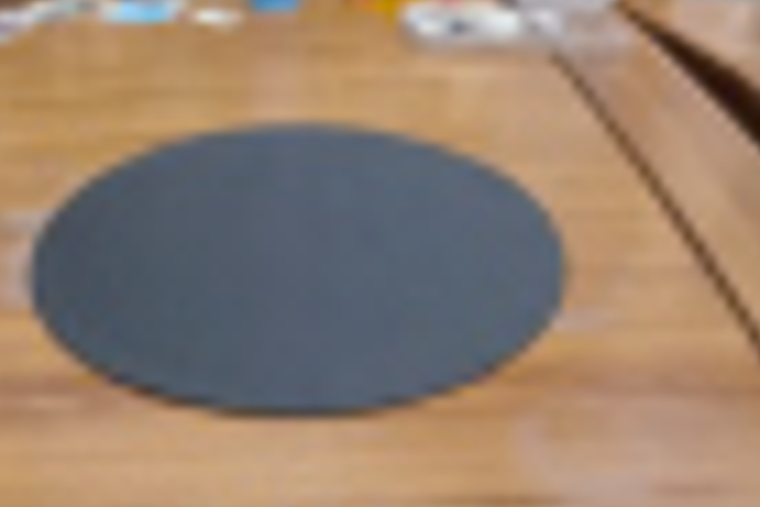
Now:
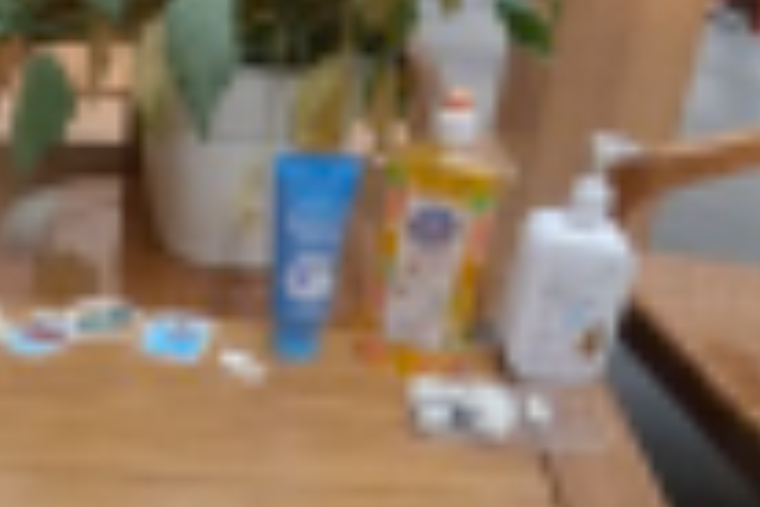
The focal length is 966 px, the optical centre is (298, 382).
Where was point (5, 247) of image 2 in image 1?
out of view
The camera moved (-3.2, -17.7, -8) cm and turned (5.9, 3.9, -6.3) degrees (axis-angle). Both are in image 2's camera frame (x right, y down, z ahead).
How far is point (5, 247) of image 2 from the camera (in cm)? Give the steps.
In image 1: out of view, so can't triangulate
Depth by eye: about 125.3 cm
